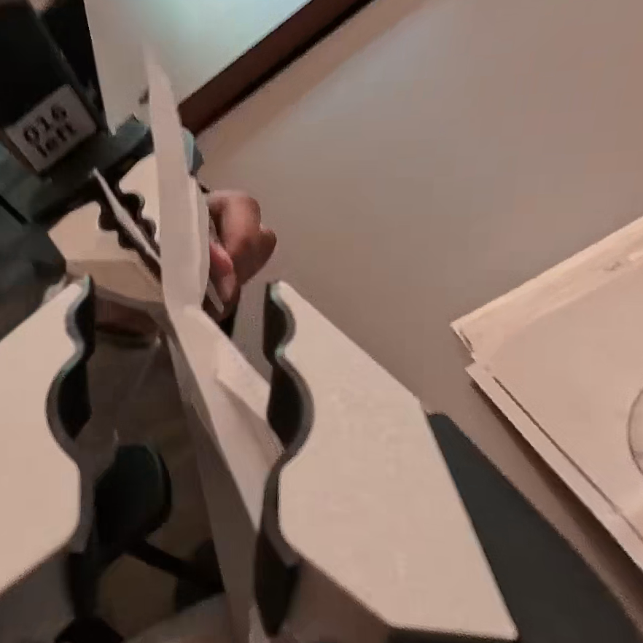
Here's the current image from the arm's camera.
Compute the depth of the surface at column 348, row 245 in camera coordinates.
Close to 16.4 inches.
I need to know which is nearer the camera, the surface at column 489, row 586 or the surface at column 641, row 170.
Should be the surface at column 489, row 586.
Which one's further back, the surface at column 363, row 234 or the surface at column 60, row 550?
That's the surface at column 363, row 234.
